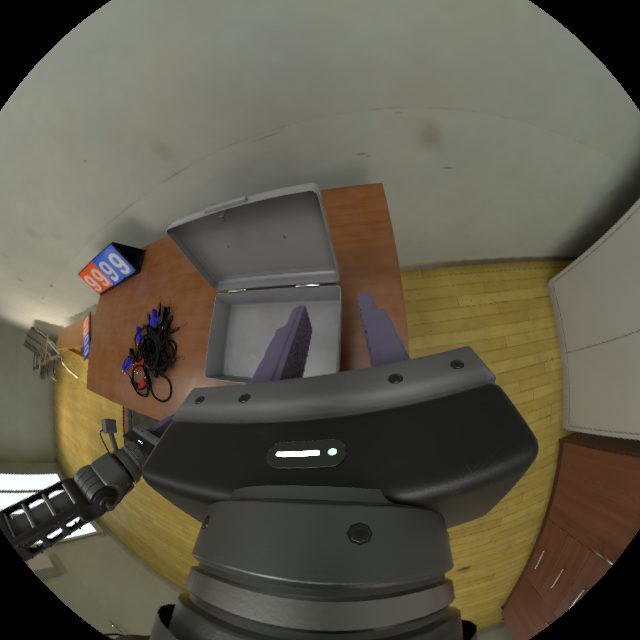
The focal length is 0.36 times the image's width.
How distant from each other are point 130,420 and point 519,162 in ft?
5.355

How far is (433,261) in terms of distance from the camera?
1.076m

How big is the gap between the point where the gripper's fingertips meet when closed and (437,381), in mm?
130

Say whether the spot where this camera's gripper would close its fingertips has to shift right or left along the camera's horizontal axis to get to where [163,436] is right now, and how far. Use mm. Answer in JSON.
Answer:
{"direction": "left", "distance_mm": 65}

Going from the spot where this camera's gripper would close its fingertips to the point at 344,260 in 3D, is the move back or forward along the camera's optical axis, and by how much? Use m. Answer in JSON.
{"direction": "forward", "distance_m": 0.252}

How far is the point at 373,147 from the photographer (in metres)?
0.479

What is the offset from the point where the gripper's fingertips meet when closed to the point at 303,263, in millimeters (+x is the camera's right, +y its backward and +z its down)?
(-39, -188, -88)

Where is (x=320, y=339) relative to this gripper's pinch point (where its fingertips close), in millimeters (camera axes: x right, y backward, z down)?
(-10, -218, 39)

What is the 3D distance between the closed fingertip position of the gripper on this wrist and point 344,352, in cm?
21.7

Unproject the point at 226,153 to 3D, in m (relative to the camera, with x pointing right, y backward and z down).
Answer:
(-0.247, -0.463, -0.441)

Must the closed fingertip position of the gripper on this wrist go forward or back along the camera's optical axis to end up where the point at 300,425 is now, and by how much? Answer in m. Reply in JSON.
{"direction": "back", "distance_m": 0.129}

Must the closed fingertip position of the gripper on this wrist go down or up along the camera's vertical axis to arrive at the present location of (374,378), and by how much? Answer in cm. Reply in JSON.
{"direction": "down", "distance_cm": 2.3}

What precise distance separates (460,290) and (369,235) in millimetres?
921

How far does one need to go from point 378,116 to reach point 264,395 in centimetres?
61.8

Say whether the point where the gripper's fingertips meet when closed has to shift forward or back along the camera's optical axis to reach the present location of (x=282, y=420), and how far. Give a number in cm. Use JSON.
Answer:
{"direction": "back", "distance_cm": 12.4}

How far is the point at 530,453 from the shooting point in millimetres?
28

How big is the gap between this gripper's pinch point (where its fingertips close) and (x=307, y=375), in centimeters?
23.2

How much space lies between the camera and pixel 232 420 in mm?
64

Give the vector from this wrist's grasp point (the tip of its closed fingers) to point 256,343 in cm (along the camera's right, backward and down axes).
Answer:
(-13.4, -24.6, 5.1)

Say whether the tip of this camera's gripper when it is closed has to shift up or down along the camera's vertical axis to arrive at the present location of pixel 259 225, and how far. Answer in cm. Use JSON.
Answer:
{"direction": "up", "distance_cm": 13.3}
